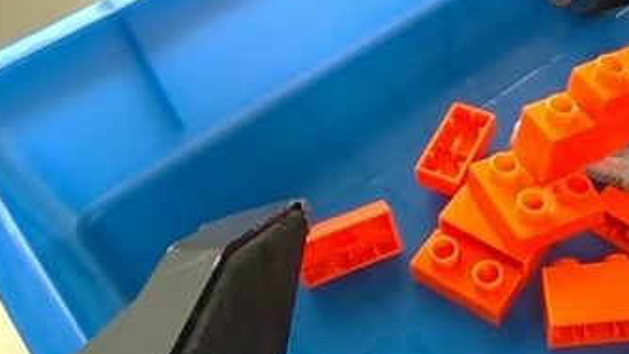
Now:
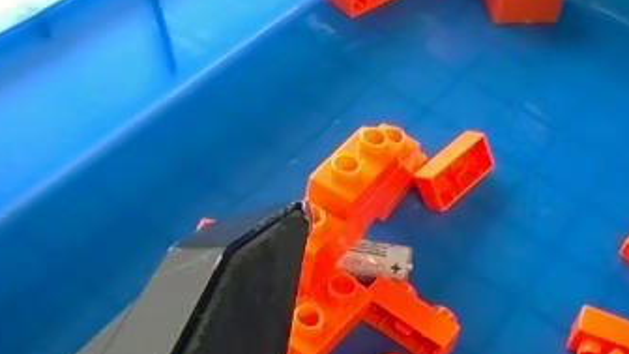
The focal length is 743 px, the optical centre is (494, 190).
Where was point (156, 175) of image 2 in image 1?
[421, 65]
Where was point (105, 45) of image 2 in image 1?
out of view
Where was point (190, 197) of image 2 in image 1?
[448, 88]
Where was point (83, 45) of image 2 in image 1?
out of view
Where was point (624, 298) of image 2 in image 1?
out of view
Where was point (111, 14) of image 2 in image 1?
out of view
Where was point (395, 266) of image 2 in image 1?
out of view
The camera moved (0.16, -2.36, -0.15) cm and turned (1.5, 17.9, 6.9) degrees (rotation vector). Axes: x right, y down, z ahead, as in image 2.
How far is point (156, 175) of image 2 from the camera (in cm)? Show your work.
Match in image 1: (421, 65)
Lens distortion: small
Corrected for the turn = (421, 65) rotated by (-1.5, -17.9, -6.9) degrees = (157, 100)
Parallax in y = 100 − 175 = -75 px
Pixels from centre = 100 − 190 = -90 px
Depth = (focal length × move down − pixels from centre × move ahead) ÷ parallax = (743 × (-2.36) − (-90) × (-0.15)) ÷ (-75) = (-1753.48 − 13.5) ÷ (-75) = -1766.98 ÷ (-75) = 23.6 cm
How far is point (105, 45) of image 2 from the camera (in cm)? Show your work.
Match in image 1: out of view, so can't triangulate
Depth ≈ 22.6 cm
